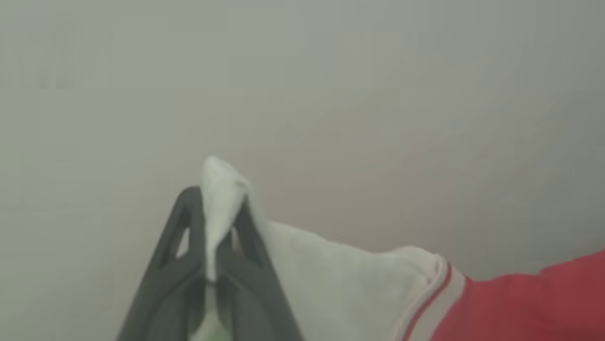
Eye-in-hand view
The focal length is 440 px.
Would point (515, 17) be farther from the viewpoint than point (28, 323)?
yes
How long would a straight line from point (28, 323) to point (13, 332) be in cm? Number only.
1.3
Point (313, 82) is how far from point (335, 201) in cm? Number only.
10.2
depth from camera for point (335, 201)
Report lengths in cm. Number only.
37.0
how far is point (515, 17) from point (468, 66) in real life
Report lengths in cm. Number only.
5.4
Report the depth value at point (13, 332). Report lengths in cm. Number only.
29.6
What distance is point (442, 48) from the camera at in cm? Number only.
35.8
